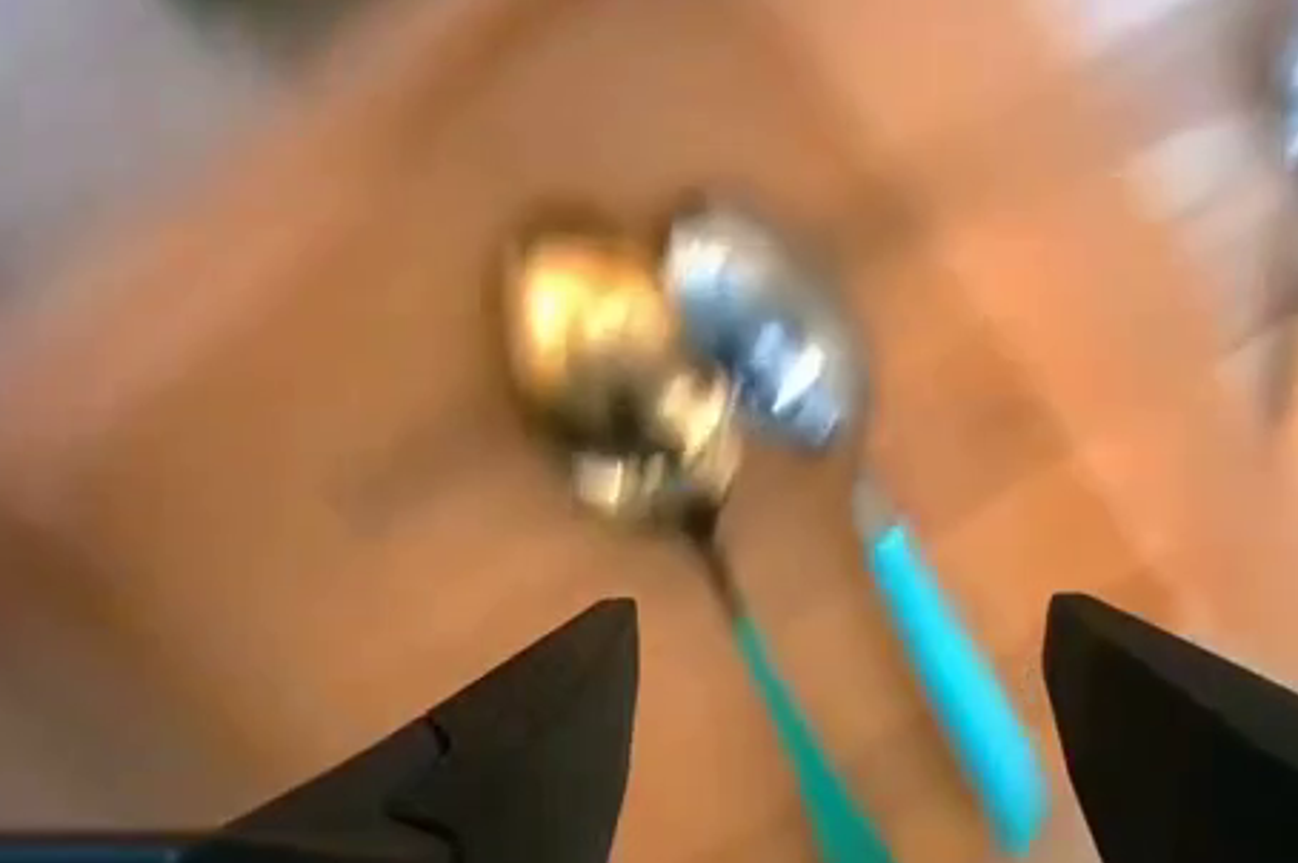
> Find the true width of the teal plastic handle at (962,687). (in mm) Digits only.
19
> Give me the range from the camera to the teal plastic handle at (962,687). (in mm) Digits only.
239
